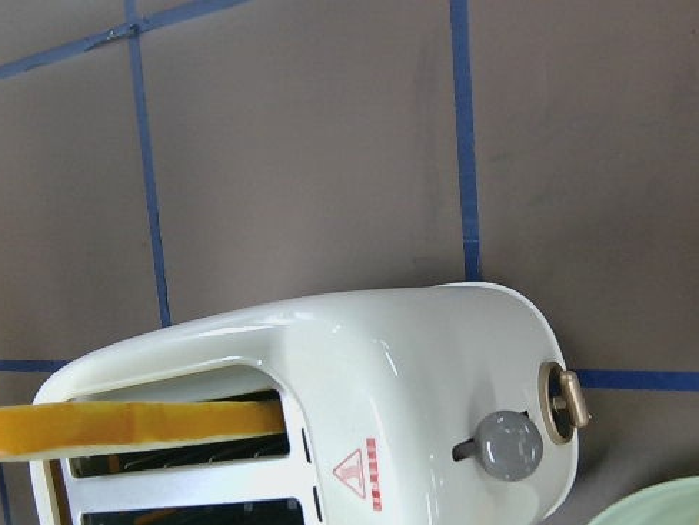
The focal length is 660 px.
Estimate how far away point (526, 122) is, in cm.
34.5
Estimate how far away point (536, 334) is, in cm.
31.7
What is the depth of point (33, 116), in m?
0.515
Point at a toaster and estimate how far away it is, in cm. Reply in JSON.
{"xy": [430, 401], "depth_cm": 21.9}
